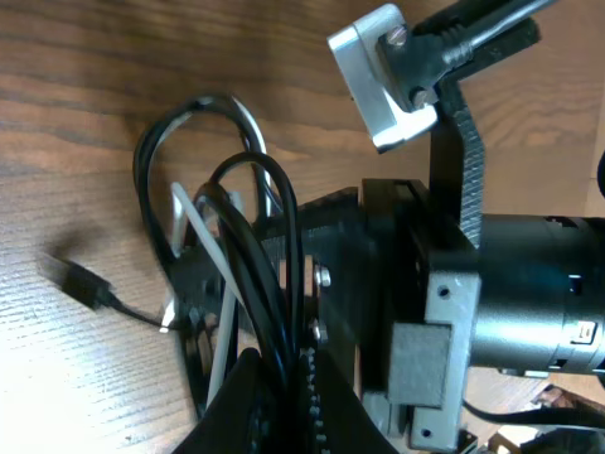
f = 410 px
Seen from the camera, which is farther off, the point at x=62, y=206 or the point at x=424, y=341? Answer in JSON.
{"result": "point at x=62, y=206"}

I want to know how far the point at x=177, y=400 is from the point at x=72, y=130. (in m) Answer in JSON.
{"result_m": 0.182}

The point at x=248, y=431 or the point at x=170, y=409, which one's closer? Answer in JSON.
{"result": "point at x=248, y=431"}

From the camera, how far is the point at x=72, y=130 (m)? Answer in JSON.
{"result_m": 0.203}

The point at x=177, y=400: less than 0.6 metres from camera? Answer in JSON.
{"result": true}

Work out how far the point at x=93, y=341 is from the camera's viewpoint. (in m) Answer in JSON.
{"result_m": 0.229}

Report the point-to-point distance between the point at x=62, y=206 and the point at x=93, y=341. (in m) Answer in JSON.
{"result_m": 0.079}

